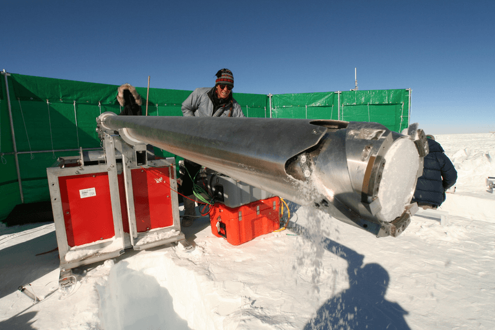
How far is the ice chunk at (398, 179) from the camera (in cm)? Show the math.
Endpoints: (405, 137), (388, 222)
Real size ≈ 22.0 cm
Size in pixels = √((405 − 388)² + (222 − 137)²) = 87 px
Focal length ≈ 240 px
Distance = focal length × real size / size in pixels = 240 × 22.0 / 87 = 60.7 cm
